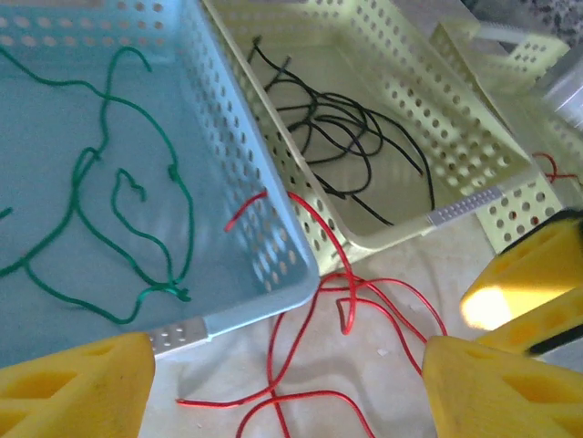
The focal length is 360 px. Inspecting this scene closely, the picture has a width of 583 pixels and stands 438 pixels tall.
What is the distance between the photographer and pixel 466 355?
0.255 ft

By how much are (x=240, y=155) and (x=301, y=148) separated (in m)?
0.102

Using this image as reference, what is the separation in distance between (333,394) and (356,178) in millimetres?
193

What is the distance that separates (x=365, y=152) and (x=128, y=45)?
0.804ft

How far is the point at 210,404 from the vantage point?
217 mm

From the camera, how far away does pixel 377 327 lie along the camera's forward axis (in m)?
0.277

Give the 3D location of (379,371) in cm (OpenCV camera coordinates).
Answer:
(6.8, 10.9, 25.9)

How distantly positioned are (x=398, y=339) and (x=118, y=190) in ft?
0.793

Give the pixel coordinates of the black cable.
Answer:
[351,137]

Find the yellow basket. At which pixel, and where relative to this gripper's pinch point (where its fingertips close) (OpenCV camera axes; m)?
[474,195], offset (0.134, -0.053, 0.161)

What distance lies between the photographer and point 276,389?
0.234 meters

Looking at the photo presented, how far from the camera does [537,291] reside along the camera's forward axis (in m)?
0.161

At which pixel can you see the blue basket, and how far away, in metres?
(274, 229), 0.218 metres

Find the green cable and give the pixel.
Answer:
(115, 209)

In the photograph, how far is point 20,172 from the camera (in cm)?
25.3

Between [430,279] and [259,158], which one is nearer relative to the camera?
[259,158]

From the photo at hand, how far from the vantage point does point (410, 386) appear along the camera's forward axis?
0.260 meters

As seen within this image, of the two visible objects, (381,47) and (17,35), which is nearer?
(17,35)

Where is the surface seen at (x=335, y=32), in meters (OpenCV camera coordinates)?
(0.061, -0.231, 0.435)

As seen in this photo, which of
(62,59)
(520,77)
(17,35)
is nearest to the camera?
(17,35)

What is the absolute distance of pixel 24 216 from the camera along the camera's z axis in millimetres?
239
